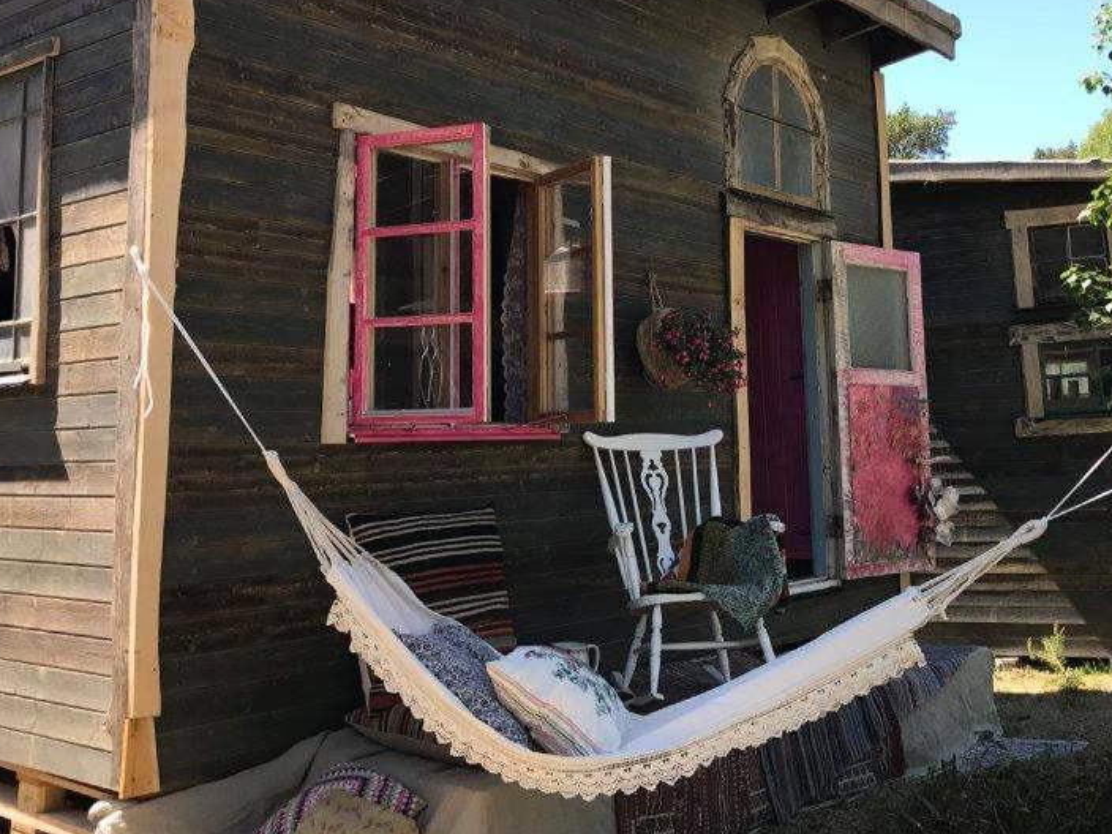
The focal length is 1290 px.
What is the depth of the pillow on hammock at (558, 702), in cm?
326.0
